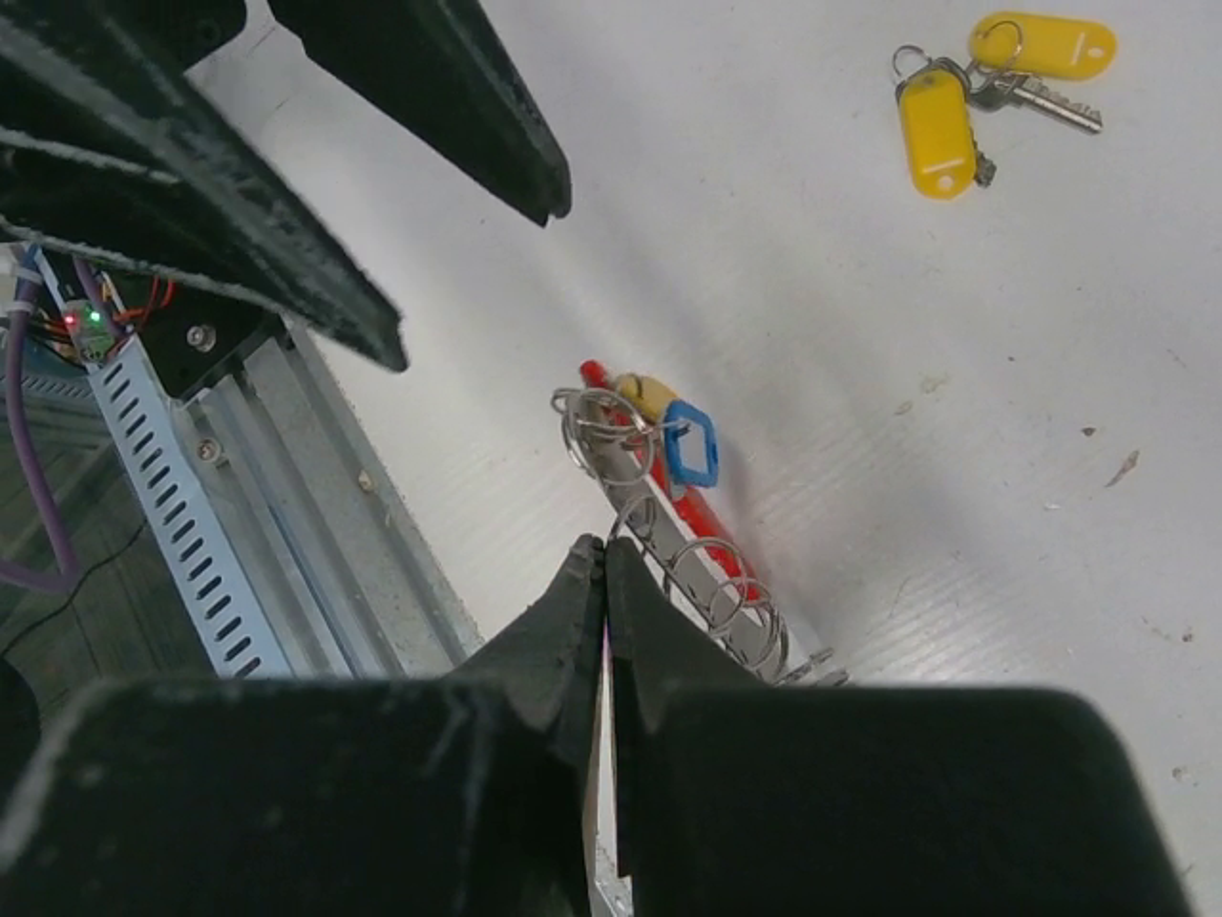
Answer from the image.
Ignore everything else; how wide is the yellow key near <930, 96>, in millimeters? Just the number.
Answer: 22
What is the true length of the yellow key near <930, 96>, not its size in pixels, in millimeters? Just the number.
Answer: 51
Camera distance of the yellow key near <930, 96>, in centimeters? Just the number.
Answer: 27.5
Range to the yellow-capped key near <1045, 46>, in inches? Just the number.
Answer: 10.5
